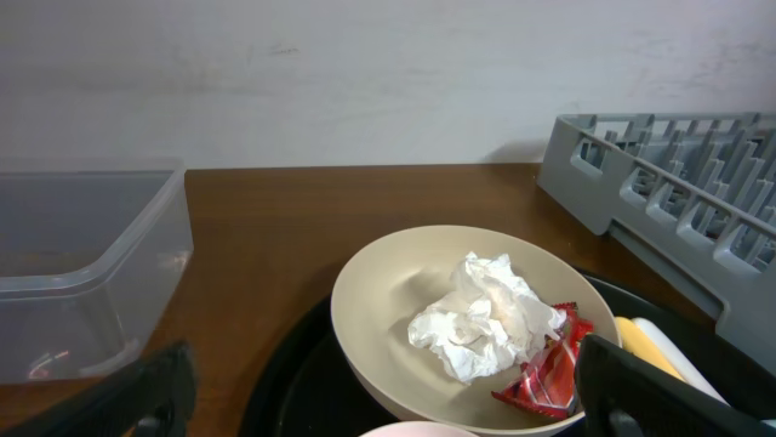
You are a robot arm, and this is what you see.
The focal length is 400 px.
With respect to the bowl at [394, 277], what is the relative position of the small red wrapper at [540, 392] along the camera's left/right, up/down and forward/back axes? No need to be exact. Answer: Right: 89 millimetres / down: 57 millimetres / back: 102 millimetres
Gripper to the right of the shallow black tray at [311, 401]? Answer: Yes
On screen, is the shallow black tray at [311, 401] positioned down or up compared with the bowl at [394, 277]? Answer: Down
